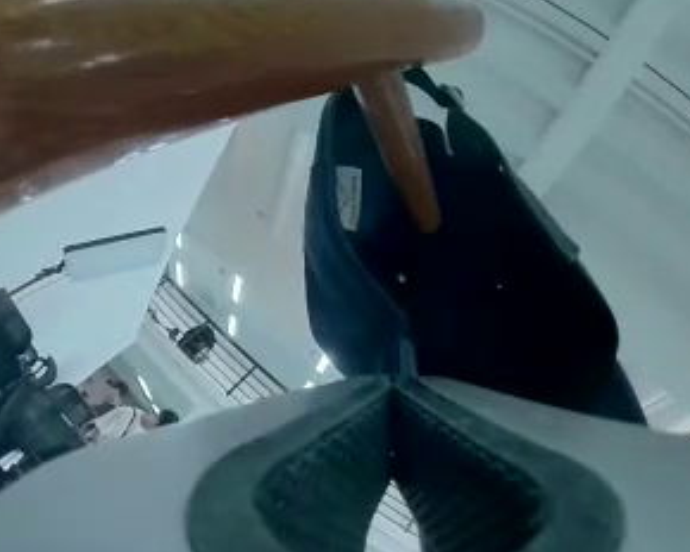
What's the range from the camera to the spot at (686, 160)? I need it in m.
~0.919 m
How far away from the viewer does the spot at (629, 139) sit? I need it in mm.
~1005 mm
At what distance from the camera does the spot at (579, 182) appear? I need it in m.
~1.205 m
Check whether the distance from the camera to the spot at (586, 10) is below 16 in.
Nope
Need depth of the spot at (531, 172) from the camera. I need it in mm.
~1126 mm
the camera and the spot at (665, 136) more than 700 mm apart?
Yep
